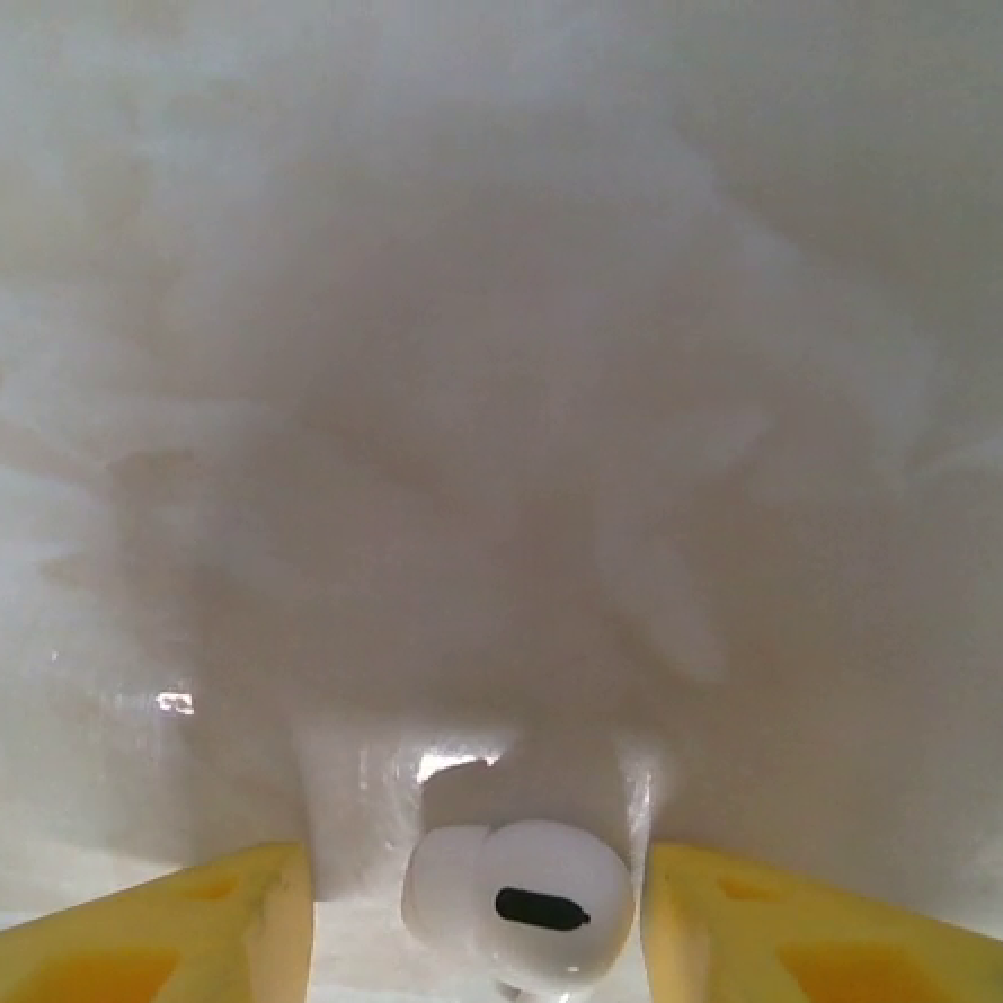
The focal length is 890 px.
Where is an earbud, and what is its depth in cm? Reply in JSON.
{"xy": [521, 900], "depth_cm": 8.0}
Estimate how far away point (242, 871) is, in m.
0.08
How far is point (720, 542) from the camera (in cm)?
7.8
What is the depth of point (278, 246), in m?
0.07
